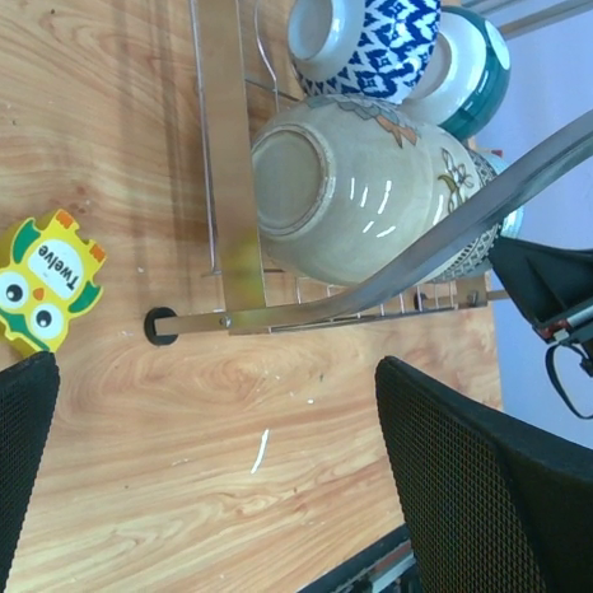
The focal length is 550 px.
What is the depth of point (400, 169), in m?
0.278
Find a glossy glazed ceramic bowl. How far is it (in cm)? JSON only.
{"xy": [454, 99], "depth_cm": 42.3}
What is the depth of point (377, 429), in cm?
51.7
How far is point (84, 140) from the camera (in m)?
0.311
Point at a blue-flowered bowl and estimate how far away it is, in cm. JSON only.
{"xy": [362, 23], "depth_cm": 33.6}
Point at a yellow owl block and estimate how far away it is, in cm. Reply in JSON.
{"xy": [38, 290], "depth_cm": 26.1}
